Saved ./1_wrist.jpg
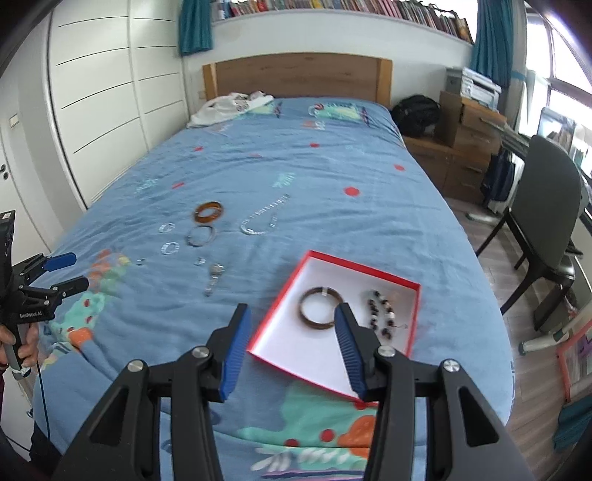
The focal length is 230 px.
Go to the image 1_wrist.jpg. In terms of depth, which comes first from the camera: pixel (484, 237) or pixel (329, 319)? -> pixel (329, 319)
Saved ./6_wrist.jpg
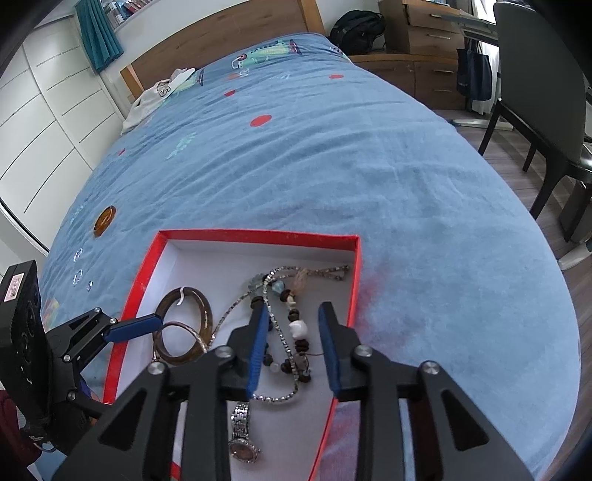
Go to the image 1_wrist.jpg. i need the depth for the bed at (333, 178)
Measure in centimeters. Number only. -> 66.3
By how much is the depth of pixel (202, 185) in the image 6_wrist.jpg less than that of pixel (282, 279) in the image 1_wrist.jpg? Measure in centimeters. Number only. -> 9.6
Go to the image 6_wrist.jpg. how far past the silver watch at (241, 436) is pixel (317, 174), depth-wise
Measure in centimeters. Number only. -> 12.1
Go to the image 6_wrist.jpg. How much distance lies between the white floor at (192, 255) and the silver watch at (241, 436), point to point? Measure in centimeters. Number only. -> 18.0
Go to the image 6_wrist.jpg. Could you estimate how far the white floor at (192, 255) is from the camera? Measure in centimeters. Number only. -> 22.5
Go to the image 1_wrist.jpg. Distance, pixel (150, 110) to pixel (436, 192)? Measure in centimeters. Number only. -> 192.1
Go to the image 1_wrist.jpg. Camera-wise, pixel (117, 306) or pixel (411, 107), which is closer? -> pixel (117, 306)
